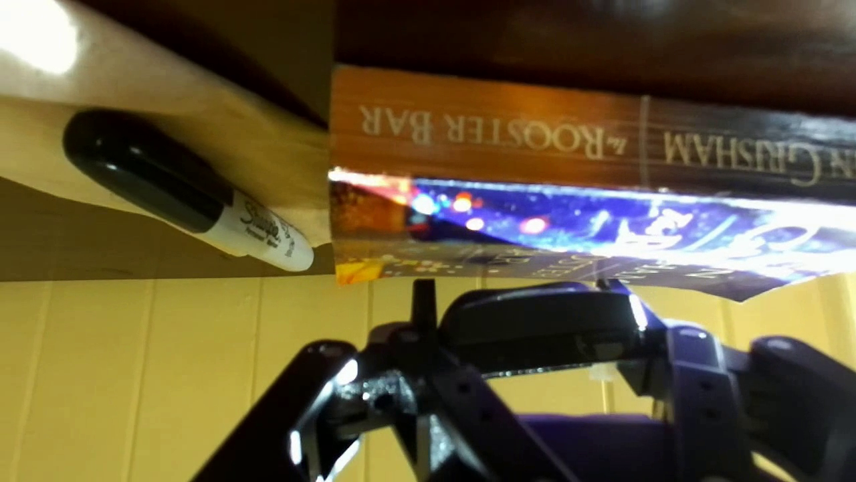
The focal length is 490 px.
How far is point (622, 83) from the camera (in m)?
0.125
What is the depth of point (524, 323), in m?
0.134
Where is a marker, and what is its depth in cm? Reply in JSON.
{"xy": [123, 152], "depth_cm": 12.6}
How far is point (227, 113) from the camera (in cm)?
12.5
